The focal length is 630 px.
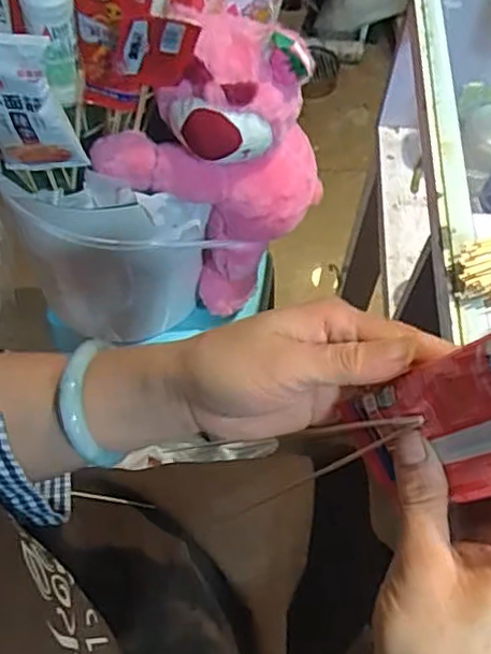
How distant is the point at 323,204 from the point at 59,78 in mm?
1129

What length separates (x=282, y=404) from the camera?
0.931 ft

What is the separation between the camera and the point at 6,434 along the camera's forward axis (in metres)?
0.34

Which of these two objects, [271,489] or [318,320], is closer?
[318,320]

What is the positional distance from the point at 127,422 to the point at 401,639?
16.6 cm

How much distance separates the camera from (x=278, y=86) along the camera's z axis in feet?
1.84

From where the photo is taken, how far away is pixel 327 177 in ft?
5.05

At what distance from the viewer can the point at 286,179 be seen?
24.88 inches

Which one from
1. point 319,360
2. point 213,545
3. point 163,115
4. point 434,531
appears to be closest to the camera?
point 434,531

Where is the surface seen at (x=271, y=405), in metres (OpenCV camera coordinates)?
(0.012, 0.036, 0.283)

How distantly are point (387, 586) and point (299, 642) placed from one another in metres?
0.47

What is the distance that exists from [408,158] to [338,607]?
20.17 inches

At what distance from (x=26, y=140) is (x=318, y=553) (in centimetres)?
48.7

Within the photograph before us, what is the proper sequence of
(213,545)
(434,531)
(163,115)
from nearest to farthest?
1. (434,531)
2. (213,545)
3. (163,115)

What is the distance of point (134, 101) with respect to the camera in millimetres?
583

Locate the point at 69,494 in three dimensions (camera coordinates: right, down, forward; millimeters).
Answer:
(-157, 150, 552)

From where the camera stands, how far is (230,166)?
1.964 ft

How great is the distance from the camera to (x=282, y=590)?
21.16 inches

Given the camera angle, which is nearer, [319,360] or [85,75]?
[319,360]

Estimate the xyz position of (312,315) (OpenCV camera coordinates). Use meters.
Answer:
(0.030, -0.005, 0.283)

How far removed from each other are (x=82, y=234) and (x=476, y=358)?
1.579 ft

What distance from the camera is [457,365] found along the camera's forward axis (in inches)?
9.38

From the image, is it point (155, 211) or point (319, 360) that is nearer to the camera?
point (319, 360)
